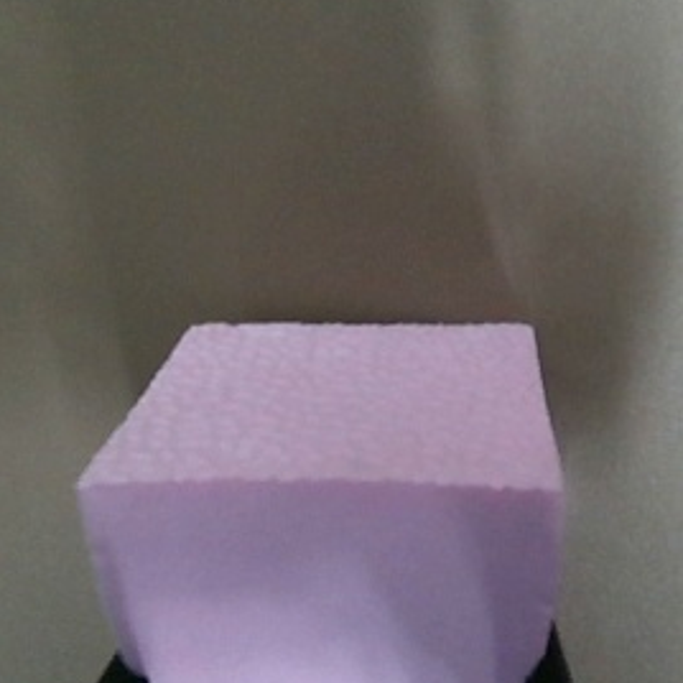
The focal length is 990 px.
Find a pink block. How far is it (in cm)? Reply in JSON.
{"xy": [319, 505], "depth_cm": 12.2}
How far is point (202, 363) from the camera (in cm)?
15.6
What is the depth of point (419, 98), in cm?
16.1
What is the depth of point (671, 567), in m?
0.180
